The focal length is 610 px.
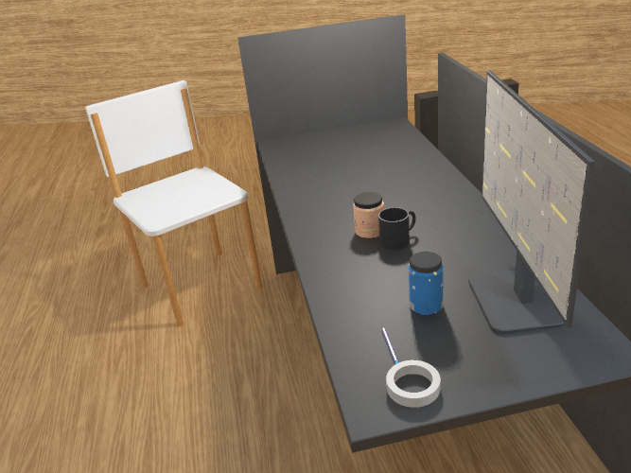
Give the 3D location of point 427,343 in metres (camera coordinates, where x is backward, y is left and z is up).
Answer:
(-1.303, -0.241, -0.231)

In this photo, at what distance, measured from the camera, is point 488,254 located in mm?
1575

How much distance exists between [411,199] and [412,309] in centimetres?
56.8

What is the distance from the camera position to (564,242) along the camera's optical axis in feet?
3.50

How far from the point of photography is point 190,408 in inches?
82.87

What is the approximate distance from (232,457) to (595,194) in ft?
4.30

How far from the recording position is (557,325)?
4.264 ft

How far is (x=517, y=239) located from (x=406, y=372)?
381 mm

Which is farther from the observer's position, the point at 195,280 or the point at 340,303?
the point at 195,280

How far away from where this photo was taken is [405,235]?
5.333ft

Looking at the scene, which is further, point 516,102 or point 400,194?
point 400,194

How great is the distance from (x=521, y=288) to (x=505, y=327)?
110 mm

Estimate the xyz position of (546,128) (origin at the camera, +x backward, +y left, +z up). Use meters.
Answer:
(-1.087, -0.417, 0.196)

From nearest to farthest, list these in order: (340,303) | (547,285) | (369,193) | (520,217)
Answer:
1. (547,285)
2. (520,217)
3. (340,303)
4. (369,193)

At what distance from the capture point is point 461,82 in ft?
7.38

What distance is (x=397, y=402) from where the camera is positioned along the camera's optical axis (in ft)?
3.82

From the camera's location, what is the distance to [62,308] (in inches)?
106.57
